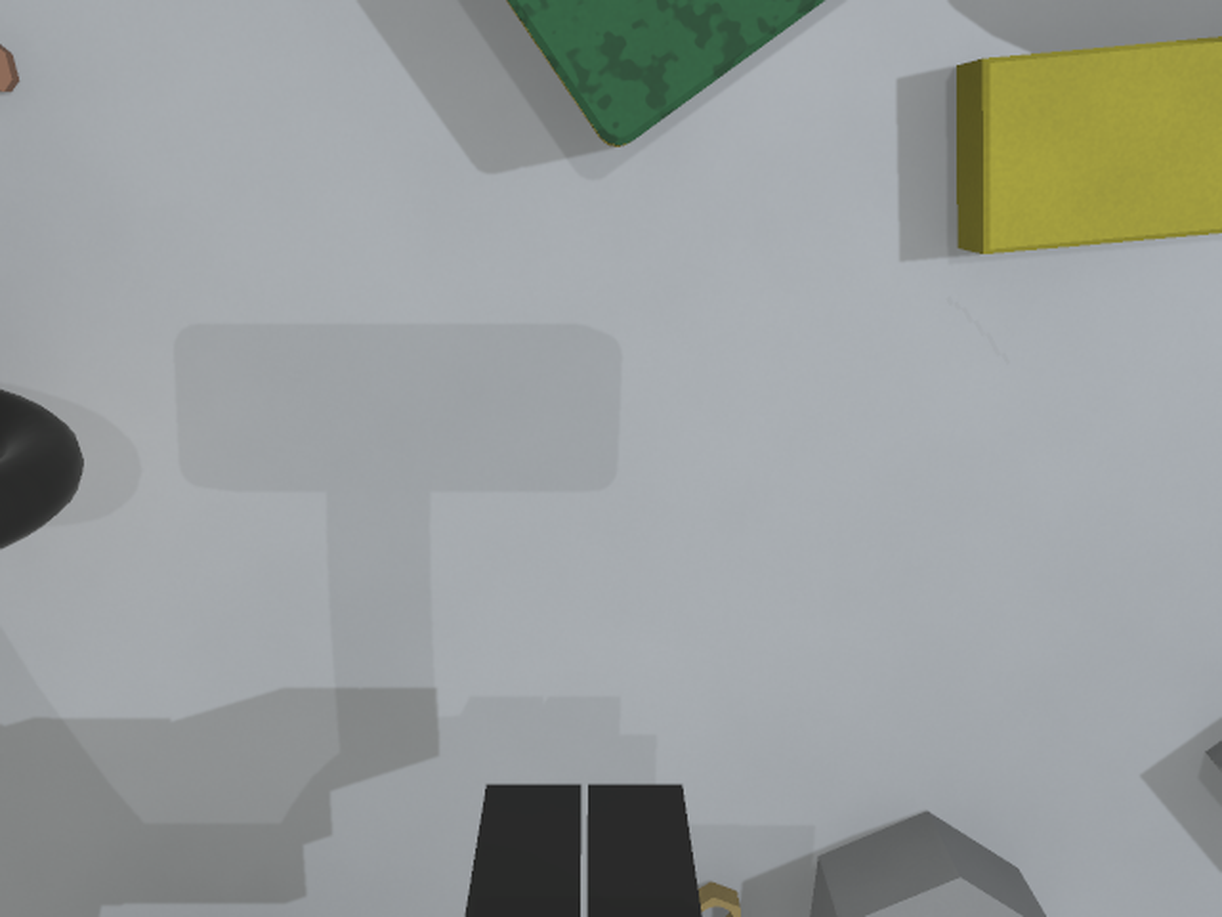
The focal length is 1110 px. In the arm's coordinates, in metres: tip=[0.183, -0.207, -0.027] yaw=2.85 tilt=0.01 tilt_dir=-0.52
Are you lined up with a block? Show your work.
Block: at (1089, 146)
Going straight down, the gripper lands at: (589, 653)
Offset right in the image ≈ 0.074 m
Offset up in the image ≈ 0.088 m
Image right, in the arm's axes = (cos(yaw), sin(yaw)) = (cos(2.85), sin(2.85)) = (-0.958, 0.287)
Image up, in the arm's axes = (-sin(yaw), cos(yaw)) = (-0.287, -0.958)
Move = offset right × image right + offset up × image up = 0.074 × (-0.958, 0.287) + 0.088 × (-0.287, -0.958) = (-0.096, -0.063) m
Goal = tip + move = (0.183, -0.207) + (-0.096, -0.063) = (0.087, -0.270) m
Length of the move = √((-0.096)² + (-0.063)²) = 0.115 m
Lined up (within 0.02 m)? 0.115 ≥ 0.02, so no
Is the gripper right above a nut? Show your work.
Nut: at (720, 898)
Going straight down, the gripper lands at: (589, 653)
Offset right in the image ≈ 0.025 m
Offset up in the image ≈ -0.048 m
Image right, in the arm's axes = (cos(yaw), sin(yaw)) = (cos(2.85), sin(2.85)) = (-0.958, 0.287)
Image up, in the arm's axes = (-sin(yaw), cos(yaw)) = (-0.287, -0.958)
Move = offset right × image right + offset up × image up = 0.025 × (-0.958, 0.287) + (-0.048) × (-0.287, -0.958) = (-0.010, 0.053) m
Goal = tip + move = (0.183, -0.207) + (-0.010, 0.053) = (0.173, -0.154) m
Length of the move = √((-0.010)² + 0.053²) = 0.054 m
Lined up (within 0.02 m)? 0.054 ≥ 0.02, so no
